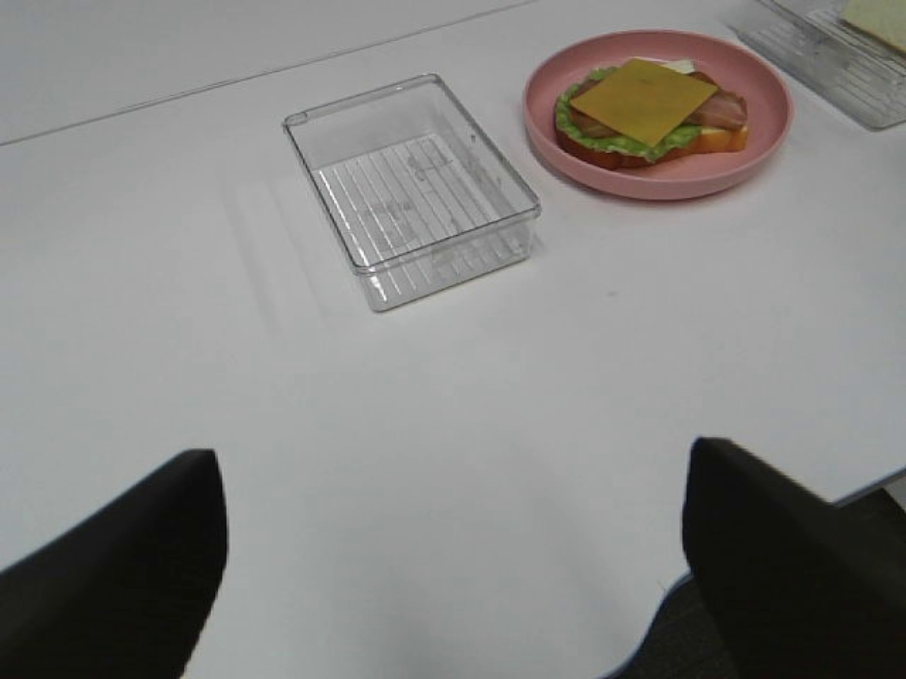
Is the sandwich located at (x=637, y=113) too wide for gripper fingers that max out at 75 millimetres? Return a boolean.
True
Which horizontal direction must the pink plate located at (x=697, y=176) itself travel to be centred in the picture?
Left
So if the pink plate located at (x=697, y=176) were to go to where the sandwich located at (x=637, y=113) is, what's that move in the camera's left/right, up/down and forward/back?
43 millimetres to the left / 50 millimetres up / 9 millimetres forward
